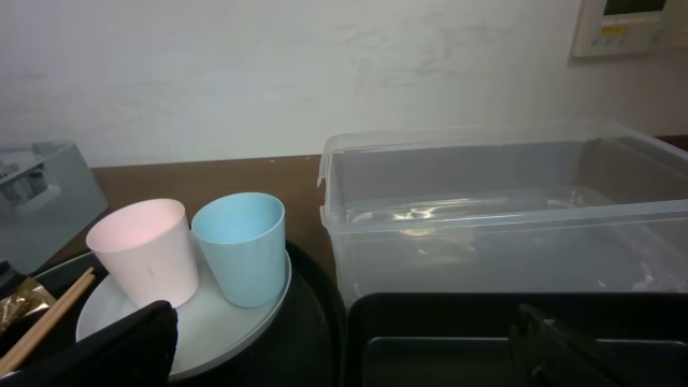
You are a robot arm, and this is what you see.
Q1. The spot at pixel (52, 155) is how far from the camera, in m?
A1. It's 0.437 m away.

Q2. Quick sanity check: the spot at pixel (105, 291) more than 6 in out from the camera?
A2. yep

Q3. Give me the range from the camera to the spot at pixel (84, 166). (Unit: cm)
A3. The depth is 48.1 cm.

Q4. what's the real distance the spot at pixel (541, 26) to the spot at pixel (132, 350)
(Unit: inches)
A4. The distance is about 24.7 in.

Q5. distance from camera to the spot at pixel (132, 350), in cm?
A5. The depth is 7.6 cm.

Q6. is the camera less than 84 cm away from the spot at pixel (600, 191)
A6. yep

